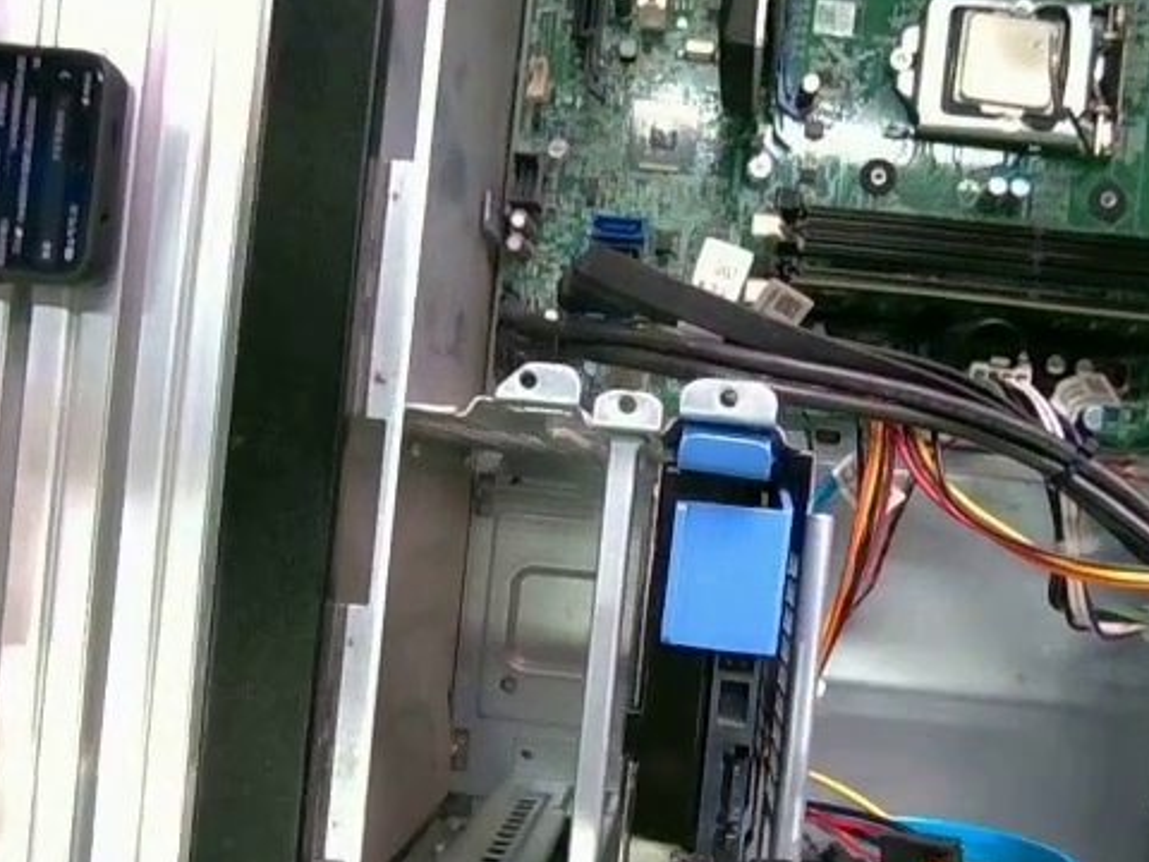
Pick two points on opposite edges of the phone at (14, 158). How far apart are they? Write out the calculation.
True span ≈ 8.0 cm
Endpoints: (7, 281), (21, 47)
Span in pixels = √((21 − 7)² + (281 − 47)²) = 234 px
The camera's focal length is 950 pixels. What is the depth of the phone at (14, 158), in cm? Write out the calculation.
Distance from the camera = focal length × true span / span in pixels = 950 × 8.0 / 234 = 32.5 cm
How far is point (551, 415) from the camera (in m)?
0.18
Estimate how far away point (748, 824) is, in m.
0.18
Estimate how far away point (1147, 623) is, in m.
0.28
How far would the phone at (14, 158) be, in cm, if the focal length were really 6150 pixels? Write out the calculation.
Distance from the camera = focal length × true span / span in pixels = 6150 × 8.0 / 234 = 210.3 cm
